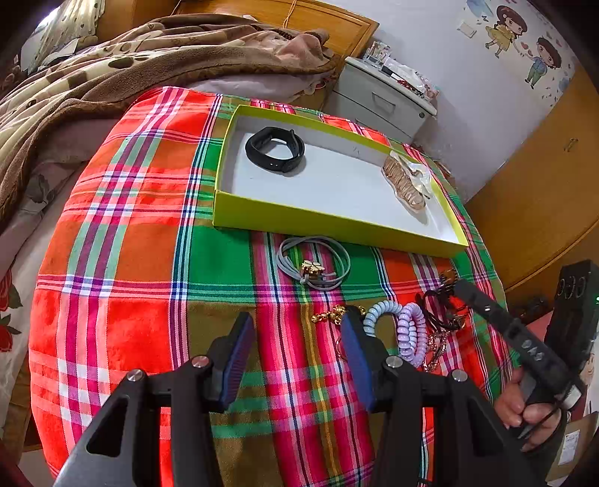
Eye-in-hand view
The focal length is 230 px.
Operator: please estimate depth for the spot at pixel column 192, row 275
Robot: 0.134 meters
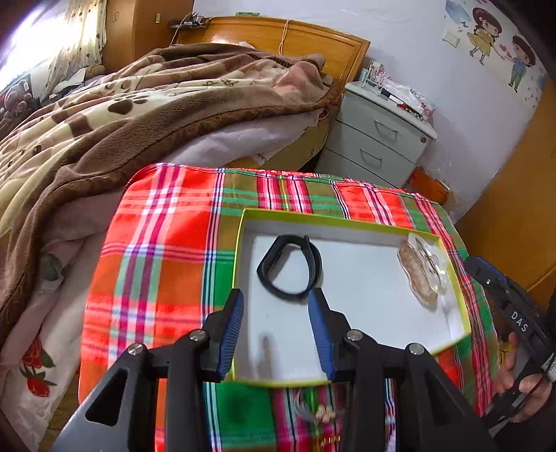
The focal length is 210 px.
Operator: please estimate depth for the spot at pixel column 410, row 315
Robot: 0.197 meters
